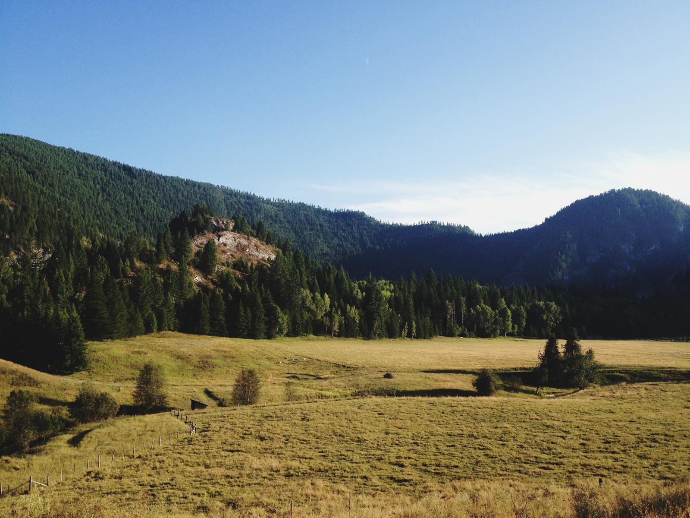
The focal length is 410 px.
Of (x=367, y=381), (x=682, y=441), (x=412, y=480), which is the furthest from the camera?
(x=367, y=381)

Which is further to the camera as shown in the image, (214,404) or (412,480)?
(214,404)

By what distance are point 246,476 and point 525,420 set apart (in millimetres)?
27210

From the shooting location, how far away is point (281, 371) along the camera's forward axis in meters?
74.6

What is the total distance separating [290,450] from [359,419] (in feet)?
35.0

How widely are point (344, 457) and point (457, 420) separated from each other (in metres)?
15.1

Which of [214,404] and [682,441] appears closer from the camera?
[682,441]

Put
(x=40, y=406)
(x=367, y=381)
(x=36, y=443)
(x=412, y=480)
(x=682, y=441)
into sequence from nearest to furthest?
(x=412, y=480)
(x=682, y=441)
(x=36, y=443)
(x=40, y=406)
(x=367, y=381)

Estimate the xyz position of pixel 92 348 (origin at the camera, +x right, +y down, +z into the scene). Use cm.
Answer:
(-4384, 1554, 7119)

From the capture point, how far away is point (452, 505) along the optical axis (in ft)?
62.0

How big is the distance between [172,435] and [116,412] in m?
14.4

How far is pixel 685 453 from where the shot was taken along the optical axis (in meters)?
27.9

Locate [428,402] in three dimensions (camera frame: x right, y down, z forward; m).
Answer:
(9.98, 17.09, 49.03)

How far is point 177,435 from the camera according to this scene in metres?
38.1

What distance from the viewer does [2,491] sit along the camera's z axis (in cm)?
2794

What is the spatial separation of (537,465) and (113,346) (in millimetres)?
72630

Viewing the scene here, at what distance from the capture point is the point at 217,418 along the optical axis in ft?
144

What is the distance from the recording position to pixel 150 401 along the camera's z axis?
49500 millimetres

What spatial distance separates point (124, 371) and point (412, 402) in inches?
1805

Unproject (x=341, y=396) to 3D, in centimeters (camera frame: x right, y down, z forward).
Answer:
(-46, 1932, 5784)

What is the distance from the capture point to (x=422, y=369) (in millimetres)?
75062

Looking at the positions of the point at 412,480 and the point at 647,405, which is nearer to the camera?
the point at 412,480

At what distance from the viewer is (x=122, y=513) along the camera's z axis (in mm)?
19672
